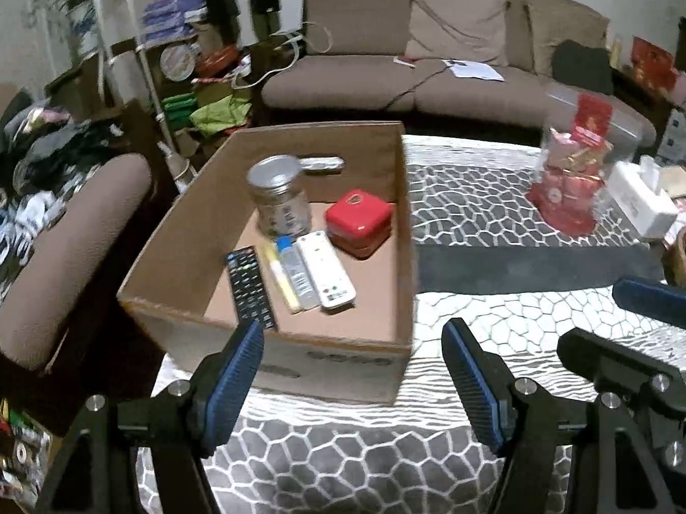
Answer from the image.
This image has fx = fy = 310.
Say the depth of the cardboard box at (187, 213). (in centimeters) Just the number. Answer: 31.6
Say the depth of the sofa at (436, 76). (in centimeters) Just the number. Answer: 103.2
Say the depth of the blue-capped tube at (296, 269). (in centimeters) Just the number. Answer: 37.8
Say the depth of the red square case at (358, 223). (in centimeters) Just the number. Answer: 37.3
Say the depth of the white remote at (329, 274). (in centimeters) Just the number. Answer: 35.8
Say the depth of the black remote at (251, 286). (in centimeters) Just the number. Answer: 36.1
